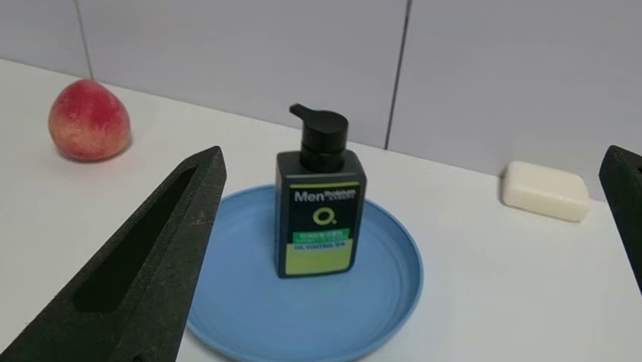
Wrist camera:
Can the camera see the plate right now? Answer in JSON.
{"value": true}
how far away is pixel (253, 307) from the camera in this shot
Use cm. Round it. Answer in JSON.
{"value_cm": 38}
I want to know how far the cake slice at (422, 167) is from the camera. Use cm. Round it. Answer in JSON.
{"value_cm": null}
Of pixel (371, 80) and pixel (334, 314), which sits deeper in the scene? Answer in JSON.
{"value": "pixel (371, 80)"}
